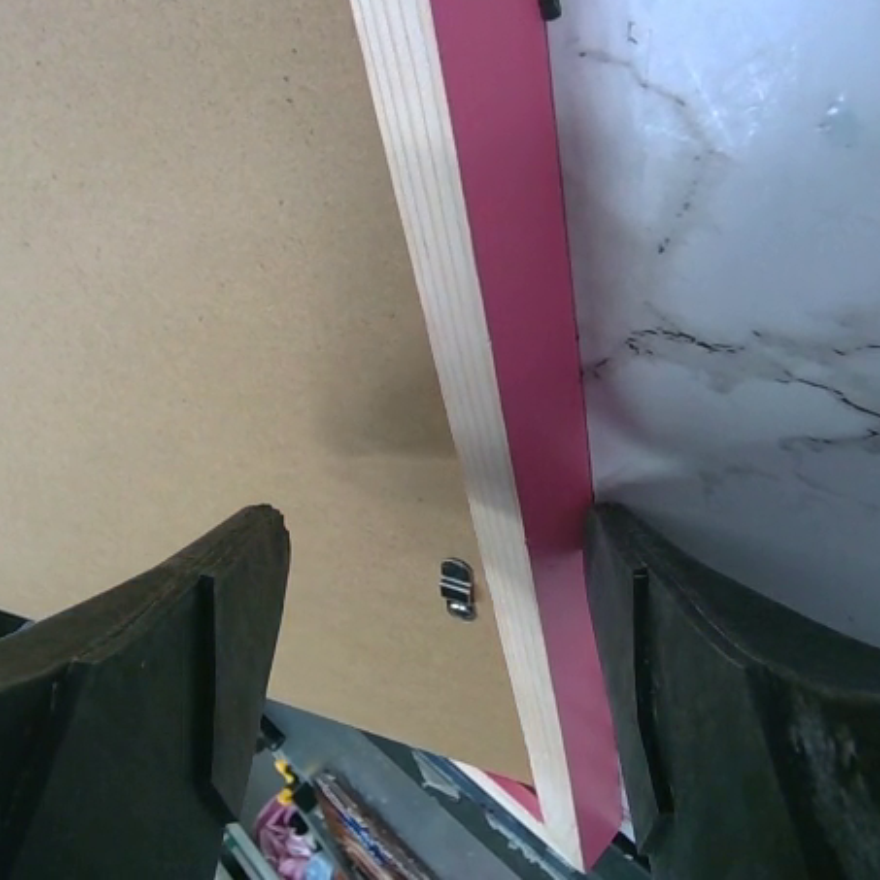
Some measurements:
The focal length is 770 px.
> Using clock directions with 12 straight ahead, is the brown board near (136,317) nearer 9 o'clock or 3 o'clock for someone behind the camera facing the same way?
9 o'clock
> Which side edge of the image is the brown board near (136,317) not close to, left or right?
right
